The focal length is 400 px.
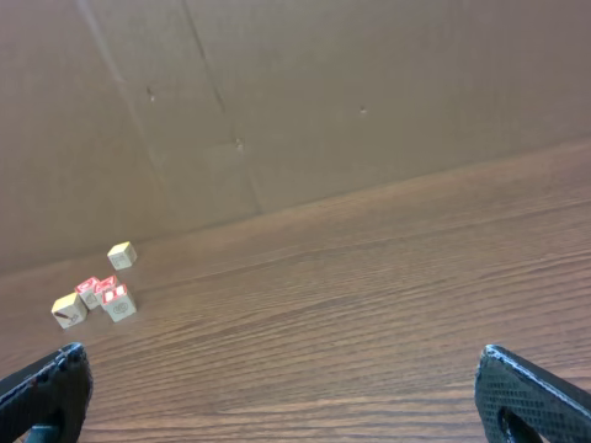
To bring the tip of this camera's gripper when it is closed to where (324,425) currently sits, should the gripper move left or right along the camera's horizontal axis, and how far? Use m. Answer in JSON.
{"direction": "right", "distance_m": 0.024}

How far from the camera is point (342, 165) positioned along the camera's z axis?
0.605 meters

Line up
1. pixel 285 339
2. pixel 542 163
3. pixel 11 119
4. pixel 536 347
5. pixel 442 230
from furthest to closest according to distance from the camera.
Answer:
pixel 11 119, pixel 542 163, pixel 442 230, pixel 285 339, pixel 536 347

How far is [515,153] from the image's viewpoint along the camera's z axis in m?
0.575

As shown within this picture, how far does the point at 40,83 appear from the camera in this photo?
1.943ft

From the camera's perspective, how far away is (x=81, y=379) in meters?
0.090

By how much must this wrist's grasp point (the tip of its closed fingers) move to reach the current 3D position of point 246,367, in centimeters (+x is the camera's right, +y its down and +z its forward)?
(-4.0, 9.7, 26.3)

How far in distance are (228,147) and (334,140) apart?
0.528ft

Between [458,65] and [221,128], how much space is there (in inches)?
13.33

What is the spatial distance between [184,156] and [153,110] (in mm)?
83

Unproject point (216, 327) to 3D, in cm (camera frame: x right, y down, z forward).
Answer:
(-8.5, 11.3, 42.3)

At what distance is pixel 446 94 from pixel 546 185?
0.172m

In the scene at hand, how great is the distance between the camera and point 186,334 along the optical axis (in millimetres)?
427

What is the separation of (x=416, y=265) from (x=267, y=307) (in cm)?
16.2

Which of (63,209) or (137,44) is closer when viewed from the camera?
(137,44)

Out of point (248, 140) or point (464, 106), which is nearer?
point (464, 106)

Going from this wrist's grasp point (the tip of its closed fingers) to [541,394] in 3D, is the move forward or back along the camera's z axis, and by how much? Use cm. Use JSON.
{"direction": "back", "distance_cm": 2.1}

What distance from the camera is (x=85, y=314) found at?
0.521m

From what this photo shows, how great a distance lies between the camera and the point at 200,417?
12.69 inches

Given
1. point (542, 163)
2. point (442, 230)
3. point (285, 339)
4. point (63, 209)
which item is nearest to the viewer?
point (285, 339)

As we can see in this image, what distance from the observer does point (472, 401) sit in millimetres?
270

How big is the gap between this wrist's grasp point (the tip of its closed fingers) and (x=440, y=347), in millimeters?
259

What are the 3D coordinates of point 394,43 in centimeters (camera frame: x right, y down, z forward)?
(12.9, -23.1, 52.1)

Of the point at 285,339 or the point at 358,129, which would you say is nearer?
the point at 285,339

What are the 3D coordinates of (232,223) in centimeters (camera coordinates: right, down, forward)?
(-10.5, 0.3, 65.9)

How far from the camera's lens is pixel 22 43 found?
566 mm

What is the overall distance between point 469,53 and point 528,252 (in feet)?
0.923
